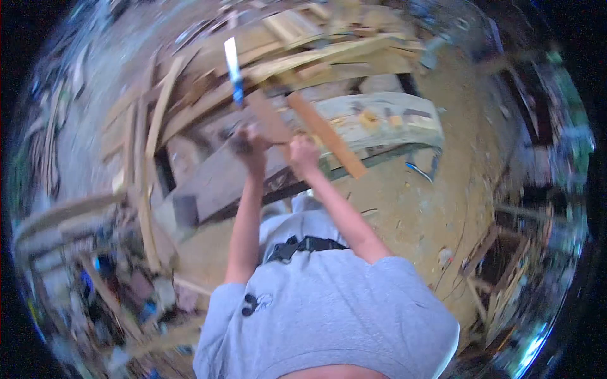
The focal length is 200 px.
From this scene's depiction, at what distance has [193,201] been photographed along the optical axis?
0.509 m

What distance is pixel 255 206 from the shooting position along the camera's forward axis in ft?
1.197

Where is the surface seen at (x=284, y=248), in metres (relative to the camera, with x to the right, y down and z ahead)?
(-0.038, 0.100, 0.363)

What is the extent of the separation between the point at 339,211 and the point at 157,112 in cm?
66.8

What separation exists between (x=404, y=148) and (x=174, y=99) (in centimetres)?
88.1

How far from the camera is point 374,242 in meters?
0.338

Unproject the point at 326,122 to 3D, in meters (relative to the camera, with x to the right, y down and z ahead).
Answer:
(0.059, -0.198, 0.496)

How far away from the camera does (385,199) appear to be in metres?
1.371

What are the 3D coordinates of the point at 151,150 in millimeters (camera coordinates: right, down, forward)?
(-528, -157, 505)

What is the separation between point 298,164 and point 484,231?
255.5 centimetres

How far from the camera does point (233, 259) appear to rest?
0.346 m

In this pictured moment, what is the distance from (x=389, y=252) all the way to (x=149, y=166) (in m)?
0.750

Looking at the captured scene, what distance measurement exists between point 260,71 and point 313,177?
0.403 meters

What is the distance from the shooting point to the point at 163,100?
0.477m

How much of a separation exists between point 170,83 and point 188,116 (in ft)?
0.531

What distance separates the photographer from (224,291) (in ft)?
0.915

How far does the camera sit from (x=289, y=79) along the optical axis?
0.567 metres

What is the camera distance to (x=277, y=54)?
0.521m
